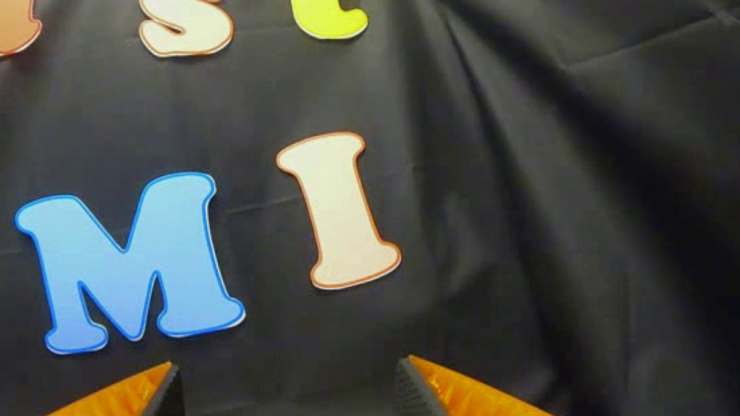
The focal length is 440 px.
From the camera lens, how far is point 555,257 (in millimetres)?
756

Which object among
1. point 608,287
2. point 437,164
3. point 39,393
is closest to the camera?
point 39,393

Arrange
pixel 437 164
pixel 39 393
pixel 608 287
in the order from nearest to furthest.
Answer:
pixel 39 393, pixel 608 287, pixel 437 164

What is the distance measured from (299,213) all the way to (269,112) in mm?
214

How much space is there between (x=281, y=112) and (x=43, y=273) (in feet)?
1.702

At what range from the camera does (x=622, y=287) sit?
65.3cm

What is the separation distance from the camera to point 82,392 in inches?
19.67

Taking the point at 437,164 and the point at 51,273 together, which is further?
the point at 437,164

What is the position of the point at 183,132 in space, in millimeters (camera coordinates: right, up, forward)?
(-308, 143, 659)

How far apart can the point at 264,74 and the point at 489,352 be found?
29.61 inches

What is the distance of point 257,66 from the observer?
74.8 cm

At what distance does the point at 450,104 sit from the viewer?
2.867ft

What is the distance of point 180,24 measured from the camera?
2.271 feet

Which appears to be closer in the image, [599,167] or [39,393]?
[39,393]

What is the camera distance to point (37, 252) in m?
0.511

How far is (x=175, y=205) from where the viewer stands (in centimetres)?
62.9

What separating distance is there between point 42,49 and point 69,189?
0.318 meters

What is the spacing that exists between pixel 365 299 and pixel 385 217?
17.1 cm

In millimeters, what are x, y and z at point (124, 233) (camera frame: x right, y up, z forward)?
(-374, -50, 584)

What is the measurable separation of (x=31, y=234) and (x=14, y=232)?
33 millimetres

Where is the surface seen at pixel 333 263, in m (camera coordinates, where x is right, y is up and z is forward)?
(-0.060, -0.106, 0.720)

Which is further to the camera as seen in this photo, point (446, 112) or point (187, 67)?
point (446, 112)

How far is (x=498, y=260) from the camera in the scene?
0.834 meters
